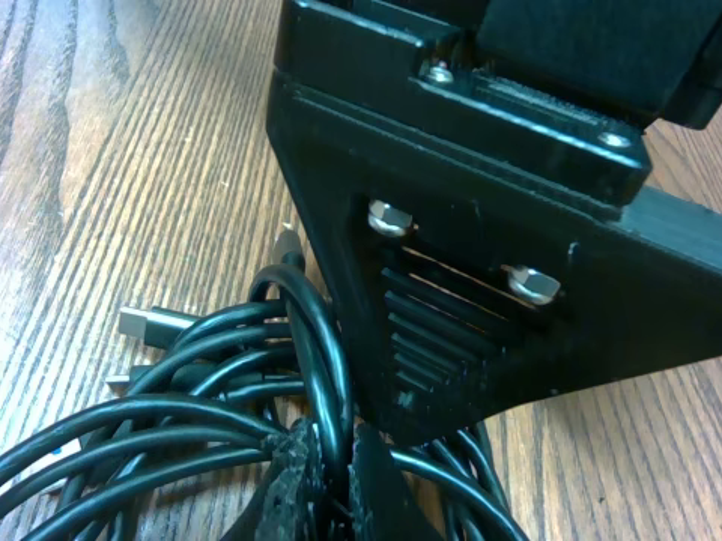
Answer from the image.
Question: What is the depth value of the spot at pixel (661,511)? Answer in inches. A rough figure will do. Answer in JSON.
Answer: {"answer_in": 6}

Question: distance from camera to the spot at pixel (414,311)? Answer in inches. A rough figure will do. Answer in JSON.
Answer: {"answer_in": 3}

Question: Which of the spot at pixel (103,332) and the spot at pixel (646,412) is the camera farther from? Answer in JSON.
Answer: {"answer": "spot at pixel (646,412)"}

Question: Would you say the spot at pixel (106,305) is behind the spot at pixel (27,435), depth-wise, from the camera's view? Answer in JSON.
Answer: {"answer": true}

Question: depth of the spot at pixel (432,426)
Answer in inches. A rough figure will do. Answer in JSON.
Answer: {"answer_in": 4}

